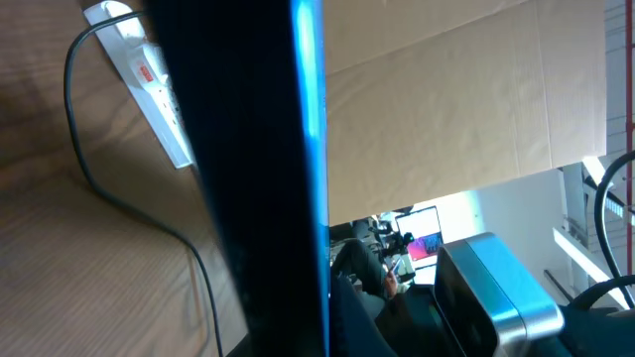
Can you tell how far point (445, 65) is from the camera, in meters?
The estimated depth of point (445, 65) from the camera is 0.733 m.
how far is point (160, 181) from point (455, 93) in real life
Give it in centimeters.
The segment joining point (455, 93) and point (160, 181) has a length of 66.5 cm.
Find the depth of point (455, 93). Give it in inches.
Looking through the camera, point (455, 93) is about 29.8 in away.
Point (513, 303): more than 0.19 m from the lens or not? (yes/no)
No
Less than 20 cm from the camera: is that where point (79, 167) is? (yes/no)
No
